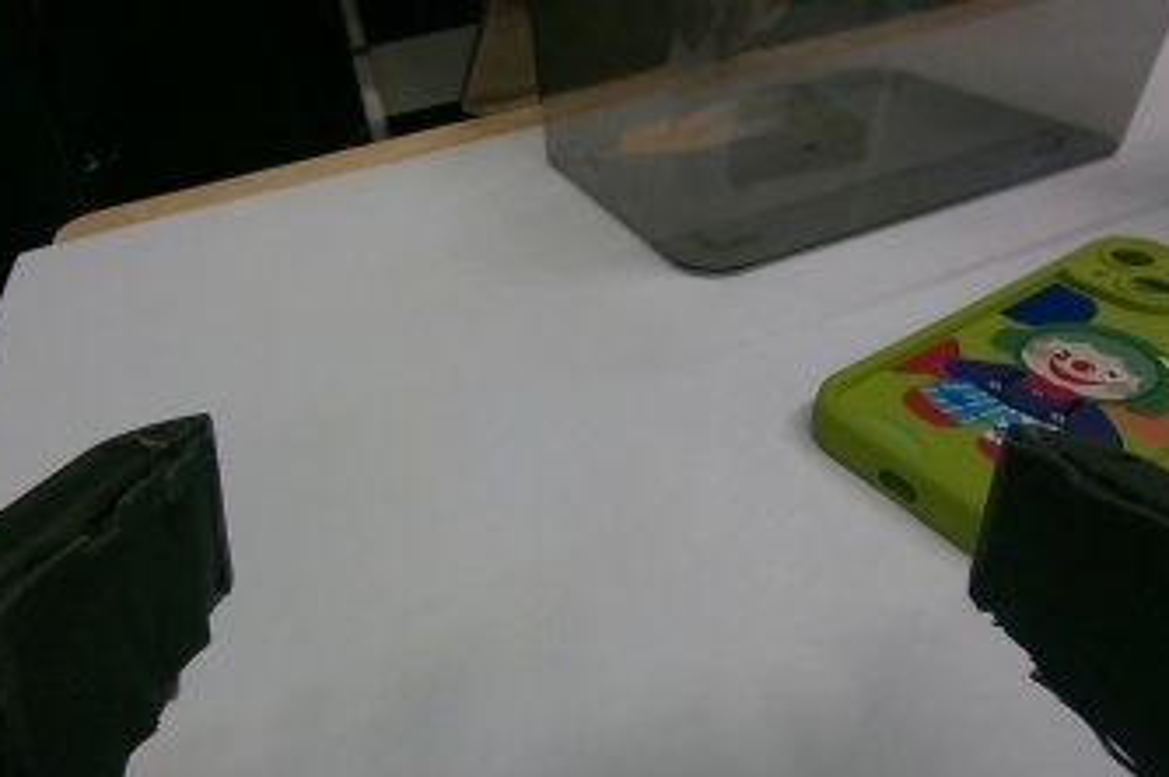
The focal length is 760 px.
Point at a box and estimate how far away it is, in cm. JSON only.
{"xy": [768, 127], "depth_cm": 26.2}
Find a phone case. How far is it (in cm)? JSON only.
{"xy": [1114, 351], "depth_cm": 21.8}
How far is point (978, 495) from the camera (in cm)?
18.3
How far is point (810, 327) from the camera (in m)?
0.263
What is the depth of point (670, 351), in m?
0.261
